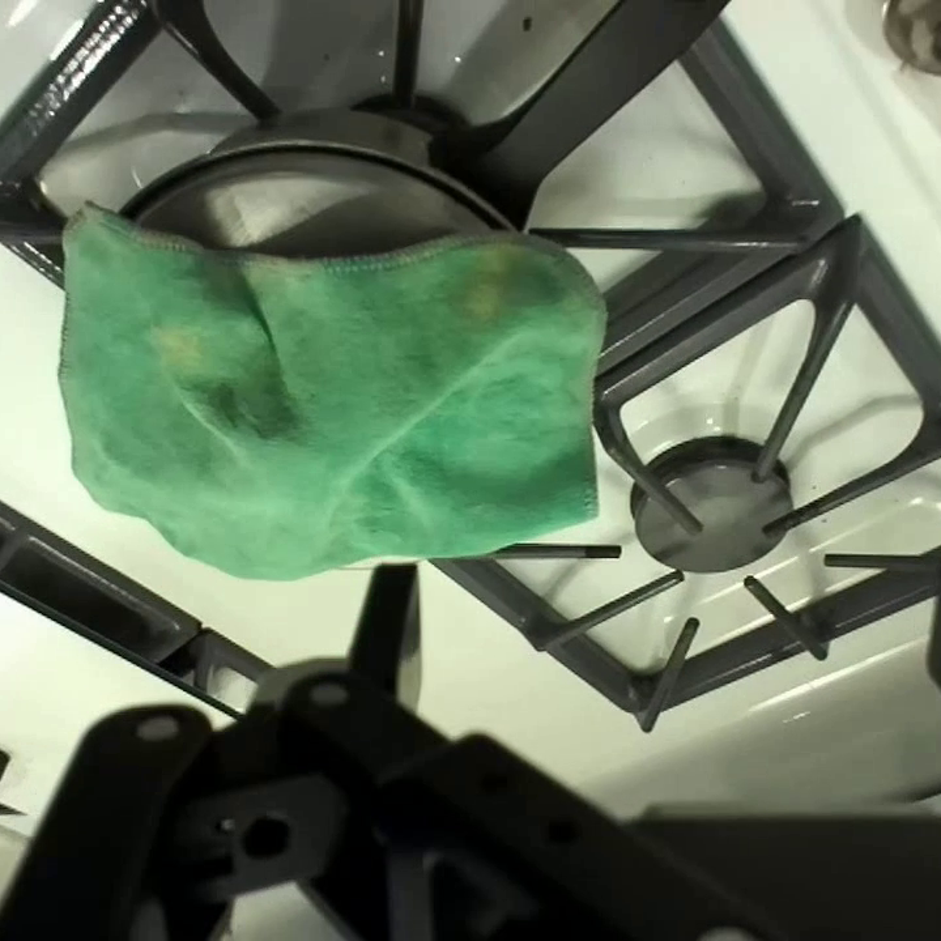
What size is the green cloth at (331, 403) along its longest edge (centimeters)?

About 17.4 cm

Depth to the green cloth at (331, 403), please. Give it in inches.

About 11.0 in

